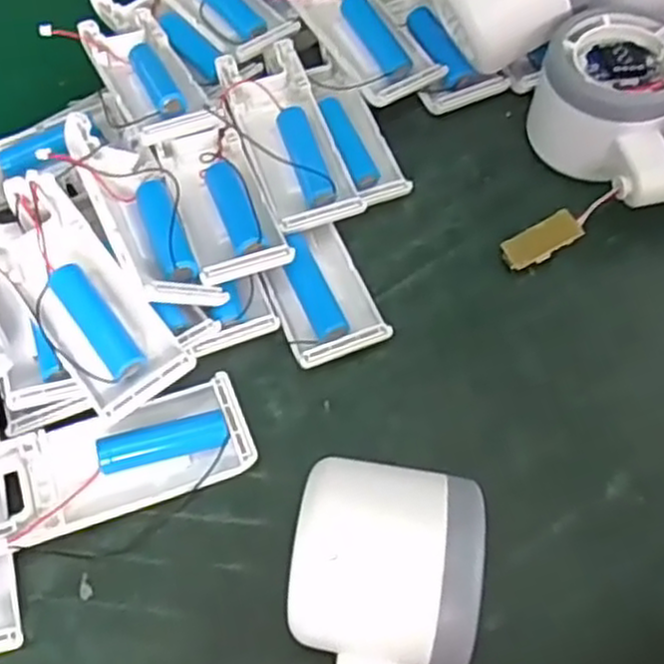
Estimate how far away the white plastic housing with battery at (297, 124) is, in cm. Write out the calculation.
Opposite edges: (232, 58), (307, 229)
Actual size ≈ 8.6 cm
Apparent size = √((307 − 232)² + (229 − 58)²) = 187 px
Focal length ≈ 770 px
Distance from the camera = focal length × actual size / apparent size = 770 × 8.6 / 187 = 35.4 cm
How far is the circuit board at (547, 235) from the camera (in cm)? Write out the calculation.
Opposite edges: (505, 262), (578, 221)
Actual size ≈ 3.6 cm
Apparent size = √((578 − 505)² + (262 − 221)²) = 84 px
Distance from the camera = focal length × actual size / apparent size = 770 × 3.6 / 84 = 33.0 cm
